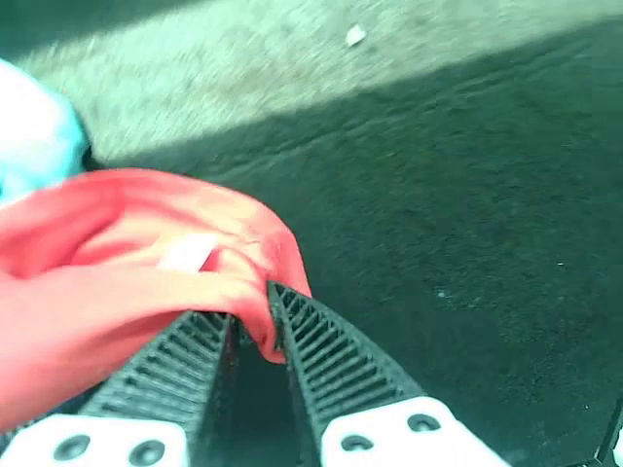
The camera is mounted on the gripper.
Pixel (293, 135) has a depth from the camera of 28.5 cm.
The z-distance from the camera to pixel (605, 94) is 26.1 cm.
Pixel (603, 439) is more remote from the camera than pixel (428, 446) by 19.1 cm.
The photo places pixel (574, 219) at a depth of 26.5 cm.
Along the camera's viewing axis, pixel (281, 107) is 28.6 cm out.
